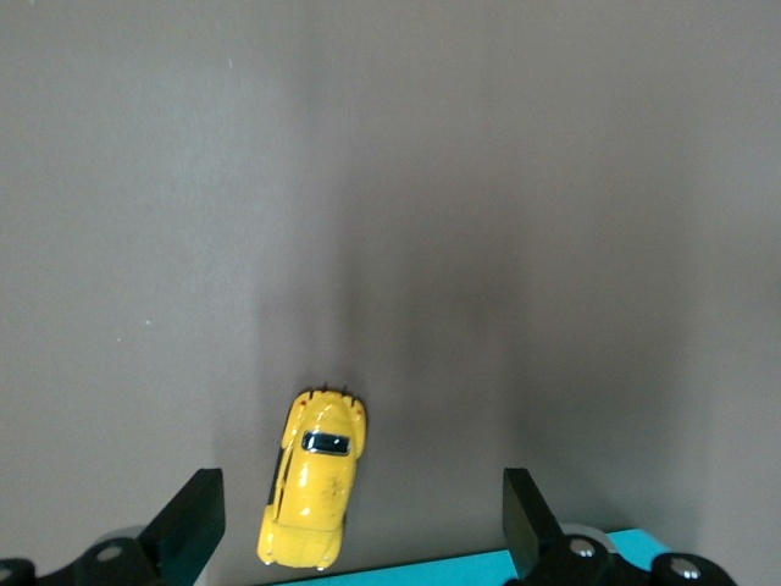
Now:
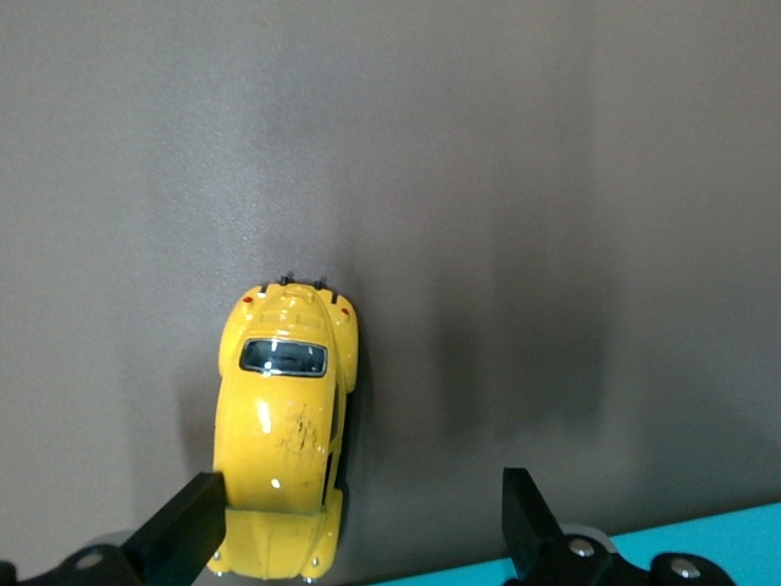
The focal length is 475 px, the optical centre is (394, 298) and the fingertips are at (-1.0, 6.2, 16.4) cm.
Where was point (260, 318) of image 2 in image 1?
[311, 417]
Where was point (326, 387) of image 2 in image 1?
[349, 461]
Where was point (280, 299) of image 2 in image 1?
[322, 404]
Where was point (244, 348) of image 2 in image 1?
[303, 436]
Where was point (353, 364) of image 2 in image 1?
[362, 443]
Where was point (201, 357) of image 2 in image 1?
[266, 428]
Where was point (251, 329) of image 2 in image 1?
[306, 424]
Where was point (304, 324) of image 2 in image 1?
[337, 422]
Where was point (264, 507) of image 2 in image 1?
[304, 527]
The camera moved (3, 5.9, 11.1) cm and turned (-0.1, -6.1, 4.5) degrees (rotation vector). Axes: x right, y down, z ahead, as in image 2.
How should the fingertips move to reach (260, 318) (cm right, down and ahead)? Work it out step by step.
Same point in image 1: (311, 417)
Lens distortion: small
Without the rotation = (311, 417) rotated by (0.1, 6.1, -4.5) degrees = (372, 419)
Disparity in x = 372 − 260 = 112 px
Pixels from centre = 372 − 394 = -22 px
Depth = (focal length × move right − pixels from centre × move ahead) ÷ disparity = (475 × 3 − (-22) × 11.1) ÷ 112 = (1425 − (-244.2)) ÷ 112 = 1669.2 ÷ 112 = 14.9 cm
Right of the camera = (x − centre x) × depth ÷ focal length = (260 − 394) × 14.9 ÷ 475 = -4.2 cm
Down from the camera = (y − centre y) × depth ÷ focal length = (318 − 298) × 14.9 ÷ 475 = 0.6 cm
From the fingertips = (right, down, depth) − fingertips = (-4.2, 0.6, 14.9) − (-1.0, 6.2, 16.4) = (-3.2, -5.6, -1.5) cm
Is that point where the fingertips would close? no
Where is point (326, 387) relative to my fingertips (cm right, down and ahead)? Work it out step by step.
Same point in image 1: (349, 461)
Lens distortion: small
Without the rotation = (349, 461) rotated by (0.1, 6.1, -4.5) degrees = (412, 461)
Disparity in x = 412 − 326 = 86 px
Pixels from centre = 412 − 394 = 18 px
Depth = (focal length × move right − pixels from centre × move ahead) ÷ disparity = (475 × 3 − 18 × 11.1) ÷ 86 = (1425 − 199.8) ÷ 86 = 1225.2 ÷ 86 = 14.2 cm
Right of the camera = (x − centre x) × depth ÷ focal length = (326 − 394) × 14.2 ÷ 475 = -2.0 cm
Down from the camera = (y − centre y) × depth ÷ focal length = (387 − 298) × 14.2 ÷ 475 = 2.7 cm
From the fingertips = (right, down, depth) − fingertips = (-2.0, 2.7, 14.2) − (-1.0, 6.2, 16.4) = (-1.0, -3.5, -2.2) cm
Is that point where the fingertips would close? no
